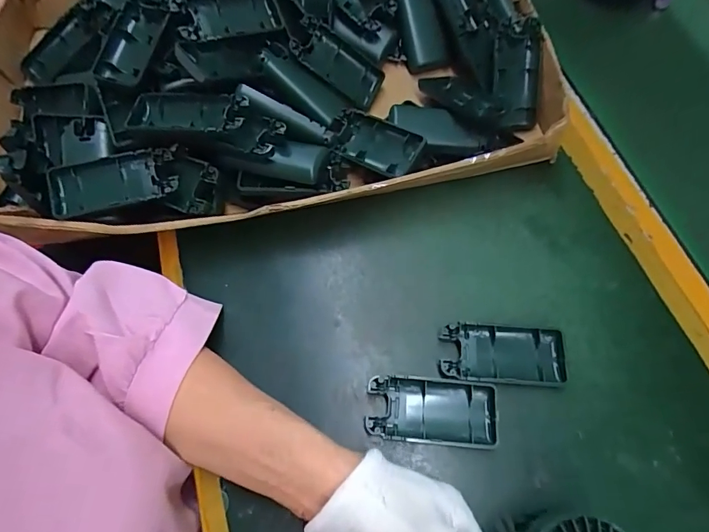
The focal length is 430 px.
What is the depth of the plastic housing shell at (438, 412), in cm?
31.7
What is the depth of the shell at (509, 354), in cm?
33.1
